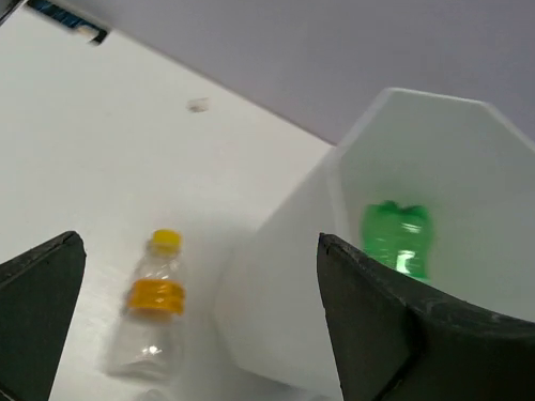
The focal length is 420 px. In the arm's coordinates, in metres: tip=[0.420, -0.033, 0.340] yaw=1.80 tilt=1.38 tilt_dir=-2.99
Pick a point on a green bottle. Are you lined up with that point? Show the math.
Green bottle: at (396, 233)
Where the gripper would land if lowered vertically: (97, 352)
Offset right in the image ~ 0.223 m
Offset up in the image ~ 0.086 m
Image right, in the arm's axes = (cos(yaw), sin(yaw)) = (cos(1.80), sin(1.80)) = (-0.227, 0.974)
Image up, in the arm's axes = (-sin(yaw), cos(yaw)) = (-0.974, -0.227)
Move = offset right * image right + offset up * image up = 0.223 * (-0.227, 0.974) + 0.086 * (-0.974, -0.227) = (-0.134, 0.198) m
New position = tip + move = (0.420, -0.033) + (-0.134, 0.198) = (0.286, 0.165) m
Distance to move = sqrt((-0.134)**2 + 0.198**2) = 0.239 m
Lined up (within 0.02 m)? 0.239 >= 0.02, so no
